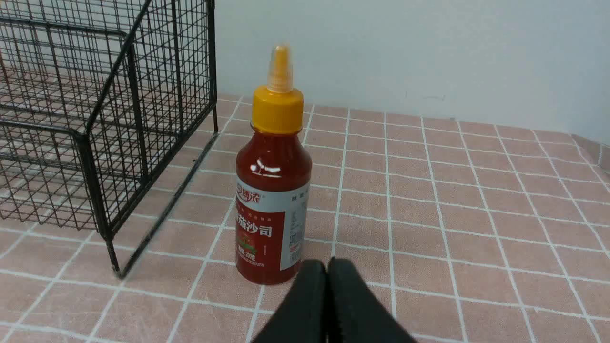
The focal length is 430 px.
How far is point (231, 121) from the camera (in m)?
0.553
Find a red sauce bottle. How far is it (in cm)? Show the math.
Pixel: (273, 190)
Edges: (236, 165), (311, 166)
Size in pixels = sqrt((311 - 236)^2 + (166 - 165)^2) = 75 px
Physical size ≈ 4.9 cm
Distance from the camera = focal length * physical size / size in pixels = 430 * 4.9 / 75 = 28.1 cm
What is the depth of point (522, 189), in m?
0.472
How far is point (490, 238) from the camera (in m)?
0.396
